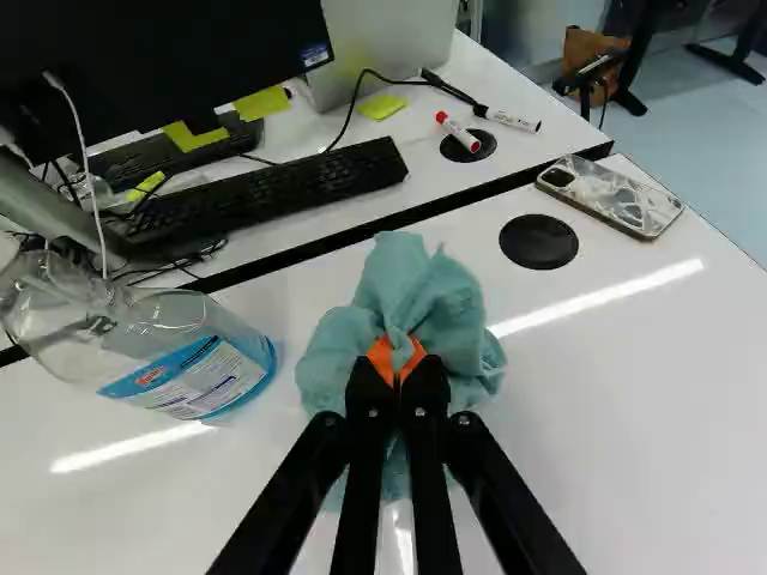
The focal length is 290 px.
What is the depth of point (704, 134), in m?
1.461
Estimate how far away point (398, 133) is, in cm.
51.6
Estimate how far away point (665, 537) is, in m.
0.197
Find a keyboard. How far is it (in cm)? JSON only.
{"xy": [222, 206], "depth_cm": 43.0}
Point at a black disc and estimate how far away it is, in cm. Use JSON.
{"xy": [536, 240], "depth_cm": 35.2}
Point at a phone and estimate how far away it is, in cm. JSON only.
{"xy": [638, 209], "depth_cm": 34.3}
